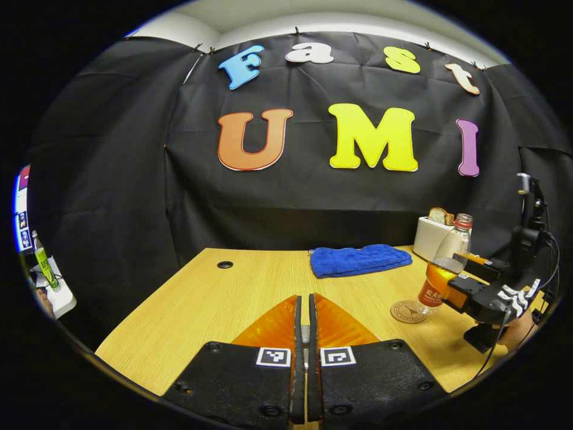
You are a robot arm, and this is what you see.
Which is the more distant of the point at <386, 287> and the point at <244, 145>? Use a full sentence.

Between the point at <386, 287> and the point at <244, 145>, the one lying at greater depth is the point at <244, 145>.

